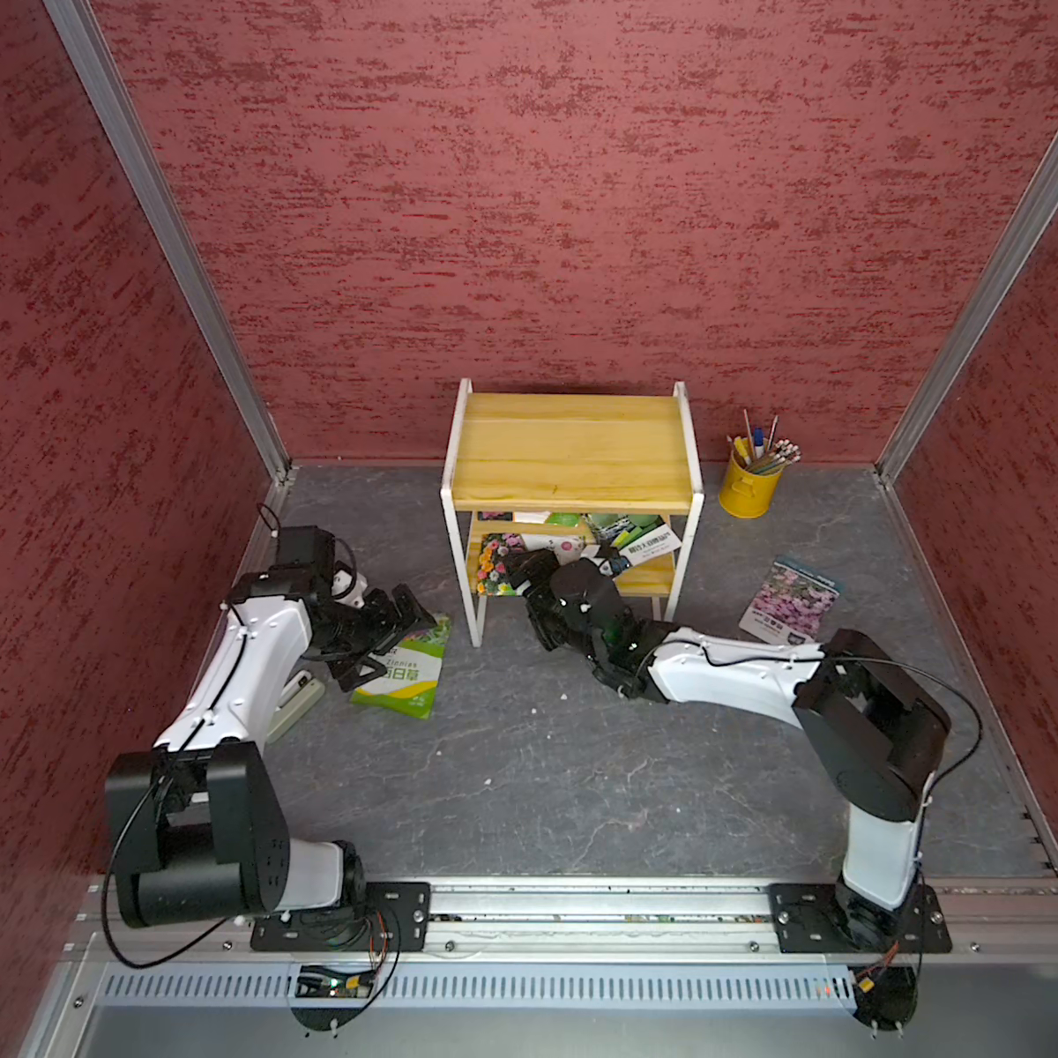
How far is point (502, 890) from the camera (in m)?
0.788
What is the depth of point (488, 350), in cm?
106.8
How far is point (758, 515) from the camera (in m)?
1.149
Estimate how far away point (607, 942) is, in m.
0.743
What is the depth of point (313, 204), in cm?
88.6
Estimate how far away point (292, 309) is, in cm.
101.4
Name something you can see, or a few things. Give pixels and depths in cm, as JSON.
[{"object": "yellow pen cup", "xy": [750, 486], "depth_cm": 108.8}]
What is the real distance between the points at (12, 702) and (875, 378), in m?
1.290
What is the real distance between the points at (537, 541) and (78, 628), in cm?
56.7
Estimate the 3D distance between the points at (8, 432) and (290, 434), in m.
0.578
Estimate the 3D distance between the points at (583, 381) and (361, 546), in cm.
48.1
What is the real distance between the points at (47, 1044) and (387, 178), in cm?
108.1
